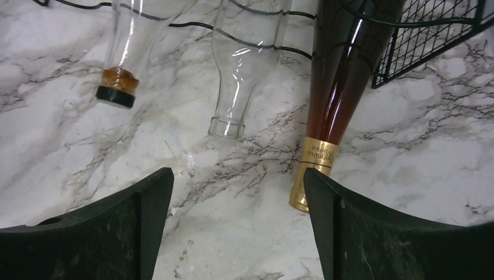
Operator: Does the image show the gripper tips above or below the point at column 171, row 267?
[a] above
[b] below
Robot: [a]
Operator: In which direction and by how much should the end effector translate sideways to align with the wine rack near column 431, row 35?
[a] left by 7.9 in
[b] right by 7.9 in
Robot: [b]
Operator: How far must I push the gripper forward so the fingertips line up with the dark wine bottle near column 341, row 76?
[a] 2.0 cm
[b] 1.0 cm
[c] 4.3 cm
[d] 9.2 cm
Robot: [d]
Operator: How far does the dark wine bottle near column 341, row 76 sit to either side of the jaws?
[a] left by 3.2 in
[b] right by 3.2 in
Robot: [b]
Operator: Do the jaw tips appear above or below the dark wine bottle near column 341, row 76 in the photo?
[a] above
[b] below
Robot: [b]
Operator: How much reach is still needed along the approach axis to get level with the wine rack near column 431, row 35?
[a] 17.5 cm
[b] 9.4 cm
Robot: [a]
